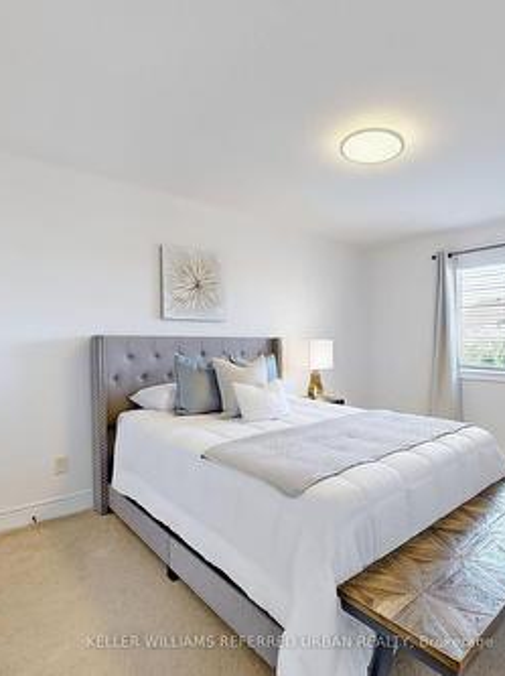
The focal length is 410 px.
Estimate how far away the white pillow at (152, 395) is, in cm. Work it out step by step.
Edge pixels: (129, 397), (175, 397)
True size ≈ 32.0 cm
Size in pixels = 175 − 129 = 46 px
Distance from the camera = focal length × true size / size in pixels = 410 × 32.0 / 46 = 285.2 cm
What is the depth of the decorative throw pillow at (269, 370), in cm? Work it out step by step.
Edge pixels: (230, 359), (278, 359)
True size ≈ 38.8 cm
Size in pixels = 278 − 230 = 48 px
Distance from the camera = focal length × true size / size in pixels = 410 × 38.8 / 48 = 331.4 cm
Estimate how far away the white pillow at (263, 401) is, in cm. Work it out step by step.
Edge pixels: (236, 401), (289, 401)
True size ≈ 34.0 cm
Size in pixels = 289 − 236 = 53 px
Distance from the camera = focal length × true size / size in pixels = 410 × 34.0 / 53 = 263.0 cm
